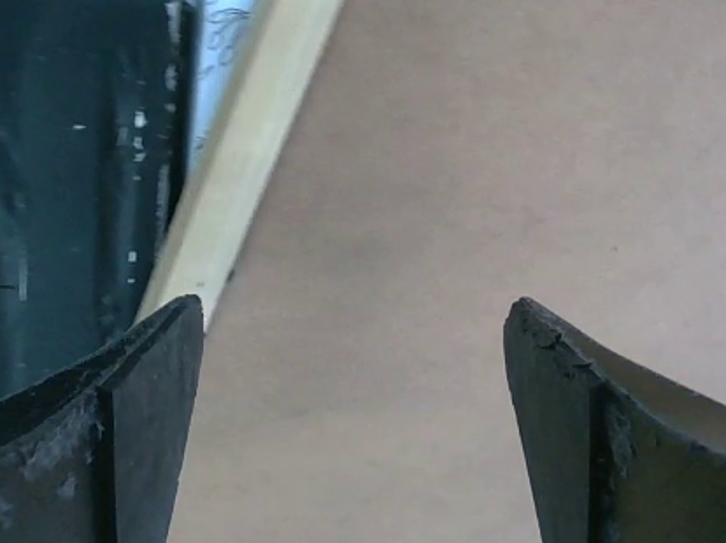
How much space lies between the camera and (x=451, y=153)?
0.236 meters

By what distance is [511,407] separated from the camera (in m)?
0.311

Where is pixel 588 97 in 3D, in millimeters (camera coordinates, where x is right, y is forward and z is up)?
(82, 248, 64)

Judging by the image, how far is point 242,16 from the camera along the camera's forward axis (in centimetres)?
19.1

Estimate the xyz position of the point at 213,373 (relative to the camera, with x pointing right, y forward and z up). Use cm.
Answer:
(-5.2, 24.0, -3.5)

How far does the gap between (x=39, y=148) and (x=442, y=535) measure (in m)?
0.253

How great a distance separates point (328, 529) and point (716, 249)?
0.714 feet

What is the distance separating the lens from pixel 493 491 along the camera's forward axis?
0.335 metres

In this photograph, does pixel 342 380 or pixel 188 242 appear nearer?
pixel 188 242

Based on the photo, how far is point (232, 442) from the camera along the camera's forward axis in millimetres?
258

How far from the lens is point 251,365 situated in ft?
0.804

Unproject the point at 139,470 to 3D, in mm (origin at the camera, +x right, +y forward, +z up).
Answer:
(-35, 108, -31)

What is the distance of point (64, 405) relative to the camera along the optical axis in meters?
0.091

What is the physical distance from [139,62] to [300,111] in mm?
49

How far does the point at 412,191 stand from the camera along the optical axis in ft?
0.779

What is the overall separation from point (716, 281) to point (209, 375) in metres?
0.244

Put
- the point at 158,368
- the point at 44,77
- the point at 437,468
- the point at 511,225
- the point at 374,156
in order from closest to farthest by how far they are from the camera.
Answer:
the point at 158,368
the point at 44,77
the point at 374,156
the point at 511,225
the point at 437,468

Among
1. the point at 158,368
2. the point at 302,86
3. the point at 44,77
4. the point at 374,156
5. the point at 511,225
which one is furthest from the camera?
the point at 511,225

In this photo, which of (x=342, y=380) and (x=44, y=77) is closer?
(x=44, y=77)

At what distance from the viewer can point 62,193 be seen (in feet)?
0.622

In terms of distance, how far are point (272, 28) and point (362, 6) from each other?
0.028m

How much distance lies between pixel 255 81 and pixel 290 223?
0.049 m
